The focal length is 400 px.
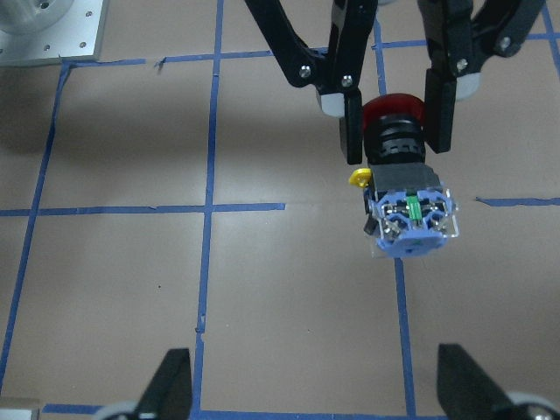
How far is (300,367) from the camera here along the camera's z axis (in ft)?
1.503

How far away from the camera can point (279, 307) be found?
1.580 ft

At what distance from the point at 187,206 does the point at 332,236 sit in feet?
0.637

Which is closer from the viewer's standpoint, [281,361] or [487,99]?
[281,361]

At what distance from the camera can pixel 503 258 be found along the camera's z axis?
47.3 cm

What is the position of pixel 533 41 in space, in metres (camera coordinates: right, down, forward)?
(0.346, -0.231, 0.560)

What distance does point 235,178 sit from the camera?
1.775 ft

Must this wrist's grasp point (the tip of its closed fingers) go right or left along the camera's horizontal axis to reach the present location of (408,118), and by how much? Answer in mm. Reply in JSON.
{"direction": "right", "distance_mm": 52}

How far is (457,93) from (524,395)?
0.388 meters

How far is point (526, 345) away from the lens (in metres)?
0.442

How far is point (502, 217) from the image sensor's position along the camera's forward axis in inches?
19.22

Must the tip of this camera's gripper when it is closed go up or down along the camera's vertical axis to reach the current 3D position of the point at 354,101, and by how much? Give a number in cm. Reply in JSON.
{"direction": "up", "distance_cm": 11.0}

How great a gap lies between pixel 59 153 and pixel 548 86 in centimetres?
68.4

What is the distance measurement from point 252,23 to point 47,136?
1.144 ft

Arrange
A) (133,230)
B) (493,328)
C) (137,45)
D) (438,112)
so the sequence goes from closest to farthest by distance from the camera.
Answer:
1. (438,112)
2. (493,328)
3. (133,230)
4. (137,45)

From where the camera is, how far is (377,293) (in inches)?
18.71

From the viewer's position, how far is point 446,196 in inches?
7.46

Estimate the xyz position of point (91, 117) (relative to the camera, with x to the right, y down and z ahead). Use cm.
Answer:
(-28.5, -13.2, 59.5)

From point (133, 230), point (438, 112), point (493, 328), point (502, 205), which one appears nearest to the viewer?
point (438, 112)

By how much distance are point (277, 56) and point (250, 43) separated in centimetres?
47.3

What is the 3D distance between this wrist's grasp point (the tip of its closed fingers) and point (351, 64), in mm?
125

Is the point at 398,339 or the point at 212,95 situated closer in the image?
the point at 398,339

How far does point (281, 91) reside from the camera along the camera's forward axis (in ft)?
1.891

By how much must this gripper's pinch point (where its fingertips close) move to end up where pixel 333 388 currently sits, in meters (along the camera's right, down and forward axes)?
(0.043, 0.142, 0.289)

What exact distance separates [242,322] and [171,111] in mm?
316

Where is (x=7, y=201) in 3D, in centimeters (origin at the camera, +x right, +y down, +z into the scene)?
(-39.0, -0.8, 56.6)

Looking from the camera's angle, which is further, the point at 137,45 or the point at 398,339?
the point at 137,45
